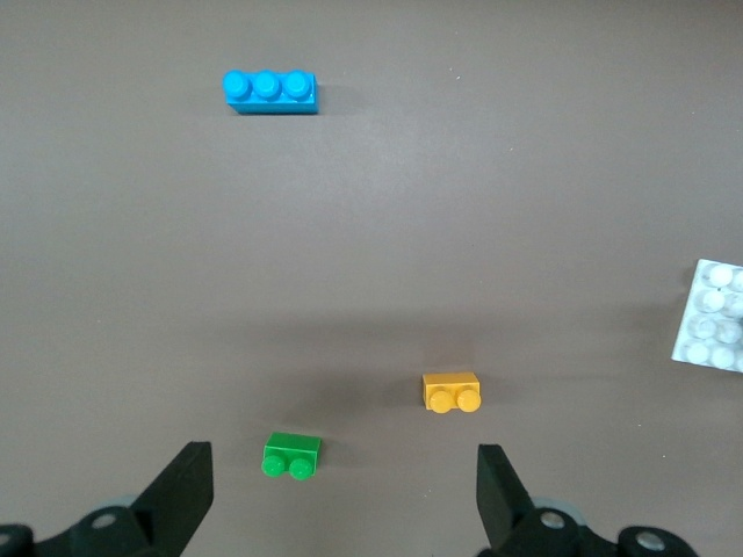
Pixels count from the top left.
Q: What forward advance puts the fingertips level with the green two-stud brick at pixel (290, 455)? I need it in cm. Answer in JSON.
A: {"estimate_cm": 34.9}
Q: Depth of the blue three-stud brick at pixel (268, 91) from the viewer? I need it in cm. Answer in JSON.
A: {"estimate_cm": 46.7}
Q: From this vantage point, how far off is the yellow block at pixel (451, 391)? I need it in cm. Answer in JSON.
A: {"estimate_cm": 51.7}
